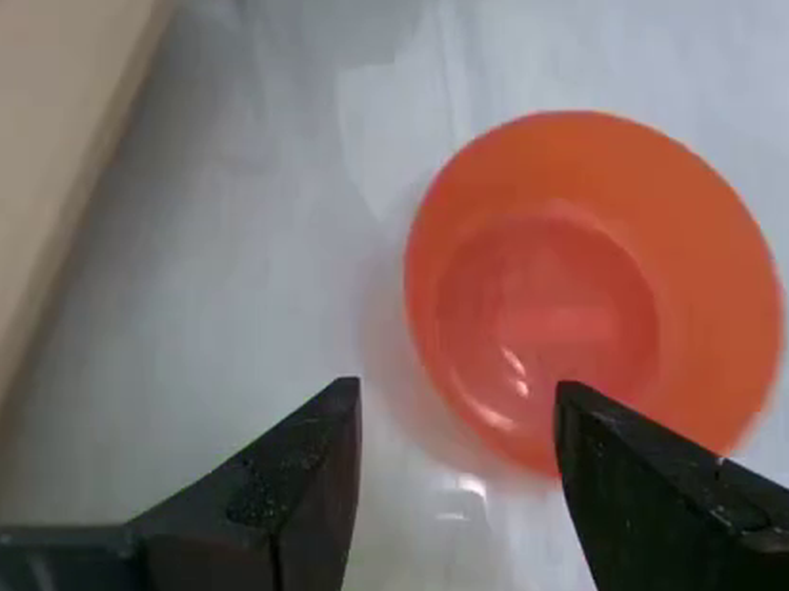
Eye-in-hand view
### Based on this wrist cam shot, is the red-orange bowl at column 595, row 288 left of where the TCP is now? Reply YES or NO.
NO

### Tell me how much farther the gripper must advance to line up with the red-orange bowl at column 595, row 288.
11.6 cm

